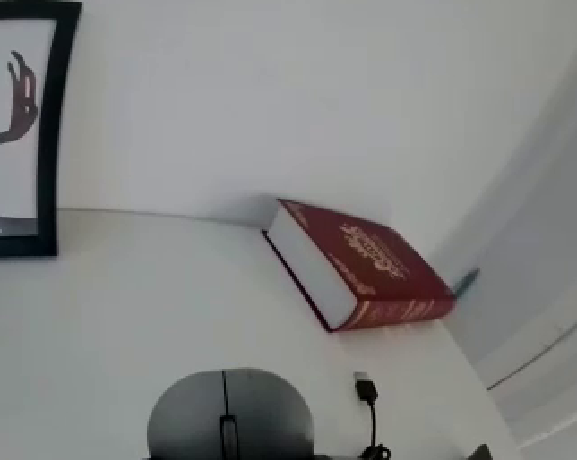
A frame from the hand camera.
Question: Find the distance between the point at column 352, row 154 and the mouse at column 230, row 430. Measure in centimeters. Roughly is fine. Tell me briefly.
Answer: Best guess: 37 cm.

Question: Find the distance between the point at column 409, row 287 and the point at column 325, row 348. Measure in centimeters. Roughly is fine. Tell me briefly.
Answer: Best guess: 15 cm.

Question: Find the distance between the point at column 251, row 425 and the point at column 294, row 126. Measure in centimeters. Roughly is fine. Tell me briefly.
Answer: Best guess: 31 cm.

